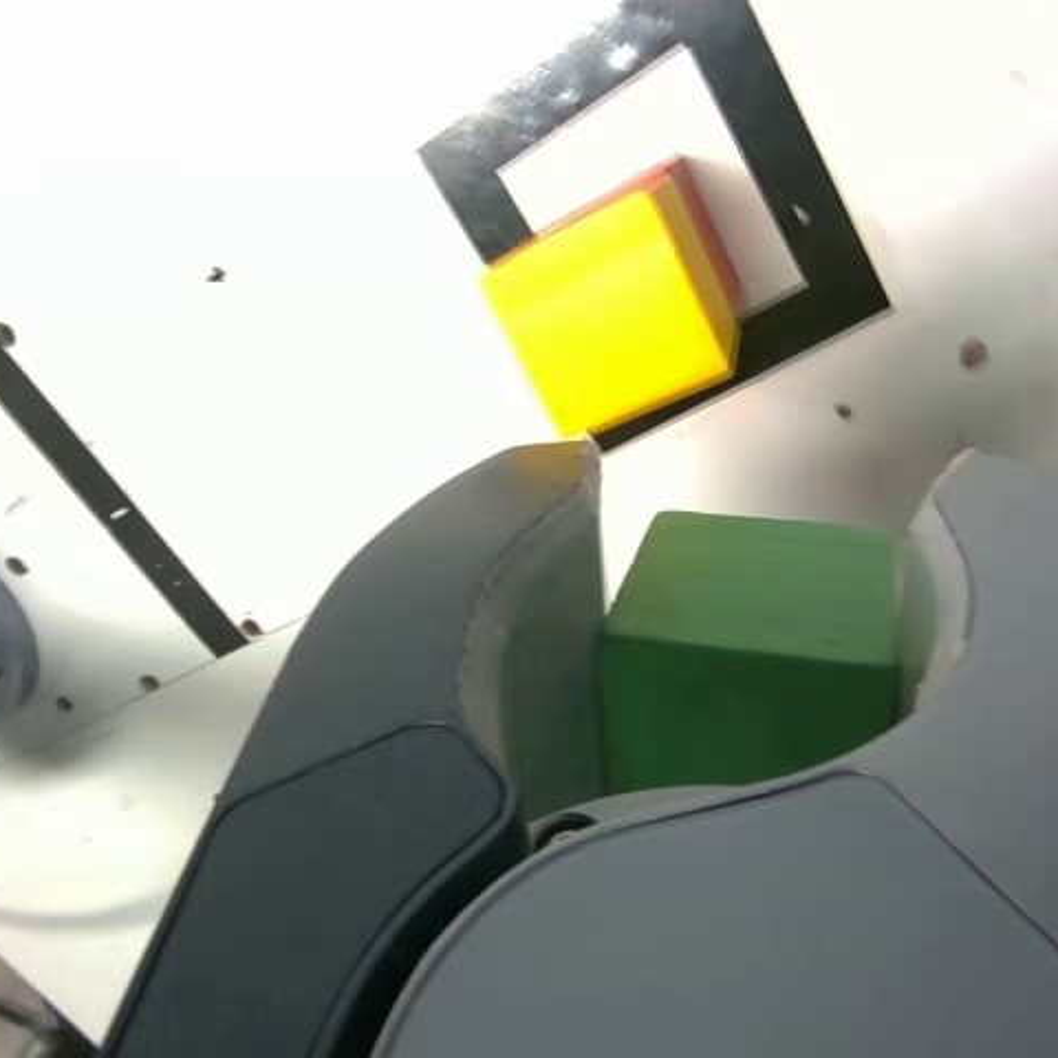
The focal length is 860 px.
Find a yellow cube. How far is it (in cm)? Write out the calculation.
Position in the image: (616, 314)
Opposite edges: (575, 220), (658, 405)
Size in pixels = sqrt((658 - 575)**2 + (405 - 220)**2) = 203 px
Actual size ~ 4.1 cm
Depth = focal length * actual size / size in pixels = 860 * 4.1 / 203 = 17.4 cm
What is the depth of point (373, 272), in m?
0.27
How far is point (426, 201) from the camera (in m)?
0.25
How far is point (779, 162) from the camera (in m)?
0.23
